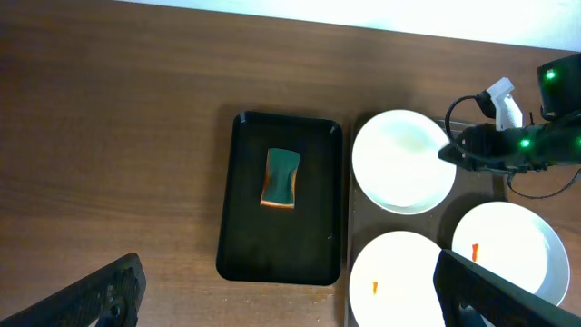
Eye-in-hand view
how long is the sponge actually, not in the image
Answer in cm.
It's 9.6 centimeters long.
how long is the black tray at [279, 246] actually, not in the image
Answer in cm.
It's 27.7 centimeters long.
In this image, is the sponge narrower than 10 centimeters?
yes
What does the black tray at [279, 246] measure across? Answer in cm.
I'd put it at 19.8 centimeters.
